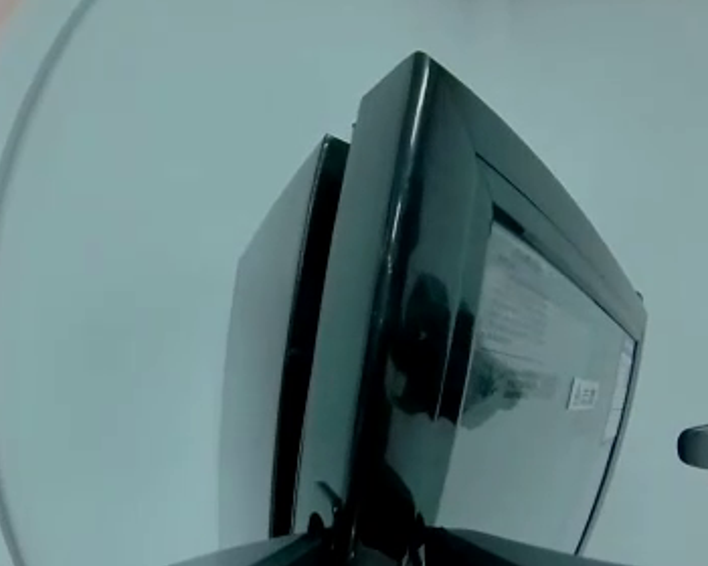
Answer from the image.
### Find the distance between the spot at pixel <187, 362> and the camera. Report lengths in centimetres. No need to be exact. Digits only.
40

### How far off is the spot at pixel <326, 447> from the spot at pixel <187, 362> (centimetres)? No need to be exact. Digits only.
39

### Estimate depth: the spot at pixel <227, 176>. Report lengths in centimetres. No need to be exact. Digits only.
46

